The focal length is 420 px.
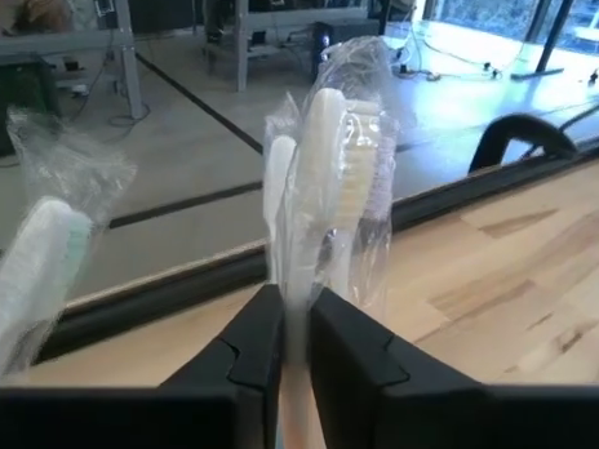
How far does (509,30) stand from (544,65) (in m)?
0.784

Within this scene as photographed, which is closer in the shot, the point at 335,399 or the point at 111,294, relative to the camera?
the point at 335,399

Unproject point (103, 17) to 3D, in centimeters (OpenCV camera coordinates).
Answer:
(-125.6, -133.3, 255.7)

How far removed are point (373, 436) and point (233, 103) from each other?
3.277 meters

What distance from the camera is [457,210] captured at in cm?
42.3

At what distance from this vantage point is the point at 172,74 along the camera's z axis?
3679mm

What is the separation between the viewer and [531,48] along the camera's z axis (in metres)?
4.283

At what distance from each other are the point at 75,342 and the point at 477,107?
11.467 ft

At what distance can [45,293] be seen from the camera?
0.278 ft

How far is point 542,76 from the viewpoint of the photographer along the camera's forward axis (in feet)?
12.975

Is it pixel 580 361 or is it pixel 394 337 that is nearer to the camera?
pixel 394 337

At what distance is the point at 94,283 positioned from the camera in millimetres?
1488

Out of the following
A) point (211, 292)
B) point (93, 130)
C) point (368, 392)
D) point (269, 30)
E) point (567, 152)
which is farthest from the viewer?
point (269, 30)

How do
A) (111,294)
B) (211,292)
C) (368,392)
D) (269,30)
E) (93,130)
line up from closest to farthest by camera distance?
1. (368,392)
2. (111,294)
3. (211,292)
4. (93,130)
5. (269,30)

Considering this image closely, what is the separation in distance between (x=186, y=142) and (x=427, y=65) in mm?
2565

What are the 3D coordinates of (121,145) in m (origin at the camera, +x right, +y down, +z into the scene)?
(-1.080, -0.483, 2.441)

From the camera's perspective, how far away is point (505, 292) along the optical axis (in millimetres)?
331

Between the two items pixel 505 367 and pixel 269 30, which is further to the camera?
pixel 269 30

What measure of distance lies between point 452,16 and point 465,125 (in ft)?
8.542

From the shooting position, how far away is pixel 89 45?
8.116 feet

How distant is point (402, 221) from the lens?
15.12 inches

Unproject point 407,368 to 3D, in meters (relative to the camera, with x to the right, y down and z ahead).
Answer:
(0.016, 0.022, 0.065)

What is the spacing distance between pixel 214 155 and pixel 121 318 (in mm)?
2237
